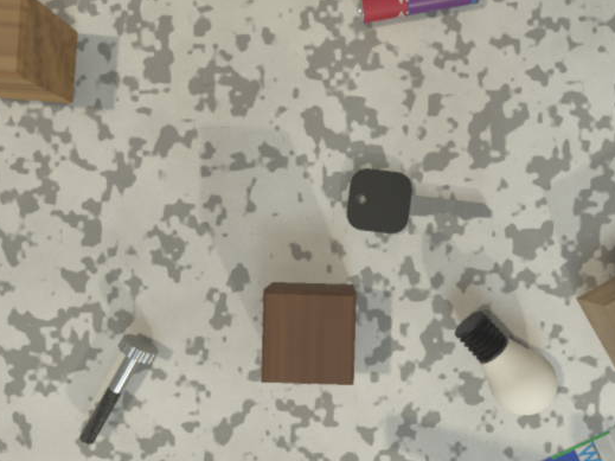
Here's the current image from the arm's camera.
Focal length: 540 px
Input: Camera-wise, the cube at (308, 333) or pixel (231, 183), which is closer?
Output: cube at (308, 333)
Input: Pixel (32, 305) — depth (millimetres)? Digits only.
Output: 213
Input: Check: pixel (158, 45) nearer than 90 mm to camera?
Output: no
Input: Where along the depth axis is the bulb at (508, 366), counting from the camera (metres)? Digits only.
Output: 0.185
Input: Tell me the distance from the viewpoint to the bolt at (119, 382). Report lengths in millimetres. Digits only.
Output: 201
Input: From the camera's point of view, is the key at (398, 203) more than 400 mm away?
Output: no
